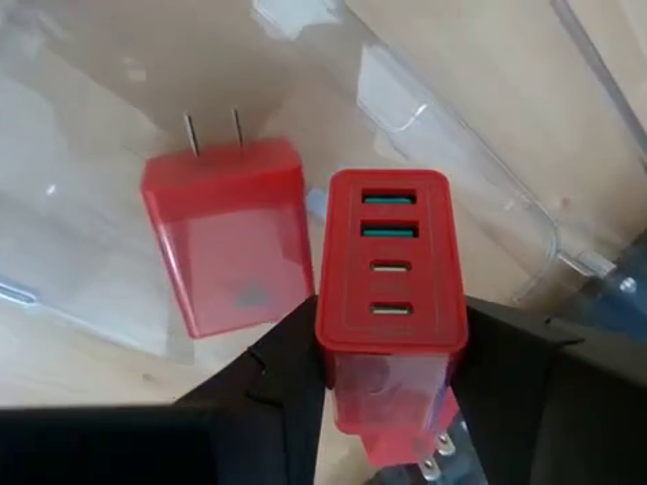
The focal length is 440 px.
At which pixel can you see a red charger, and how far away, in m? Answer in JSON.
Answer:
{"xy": [388, 288], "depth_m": 0.084}

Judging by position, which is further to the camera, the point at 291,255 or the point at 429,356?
the point at 291,255

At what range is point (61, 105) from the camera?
0.132m

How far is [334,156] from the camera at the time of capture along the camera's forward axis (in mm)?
161

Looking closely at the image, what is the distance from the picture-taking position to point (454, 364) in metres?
0.082

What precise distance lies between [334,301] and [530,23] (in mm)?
135

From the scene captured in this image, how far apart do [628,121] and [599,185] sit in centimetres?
3.0

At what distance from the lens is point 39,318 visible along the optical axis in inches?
6.51

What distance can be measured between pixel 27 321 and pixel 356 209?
0.457ft

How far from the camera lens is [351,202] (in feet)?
0.314

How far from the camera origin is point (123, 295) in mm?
169

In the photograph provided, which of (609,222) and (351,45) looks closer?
(351,45)

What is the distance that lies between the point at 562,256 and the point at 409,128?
11.7 cm

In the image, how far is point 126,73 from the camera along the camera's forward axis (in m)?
0.132

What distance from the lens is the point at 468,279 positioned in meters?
0.209

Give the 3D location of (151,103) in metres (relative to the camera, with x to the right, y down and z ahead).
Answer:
(-0.053, -0.043, 0.137)

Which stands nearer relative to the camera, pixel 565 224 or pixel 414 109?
pixel 414 109

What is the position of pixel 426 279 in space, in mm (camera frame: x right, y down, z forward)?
(20, 7, 84)
